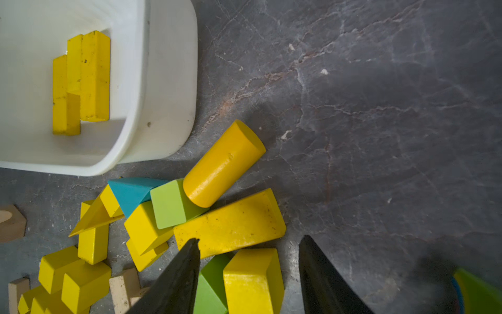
the yellow cube at pixel column 252, row 280 vertical offset from gripper line, tool frame: Down by 0.9 inches
the yellow cube at pixel column 252, row 280 depth: 4.2 inches
hand lateral shift for the yellow cube at pixel column 252, row 280: Right by 0.1 inches
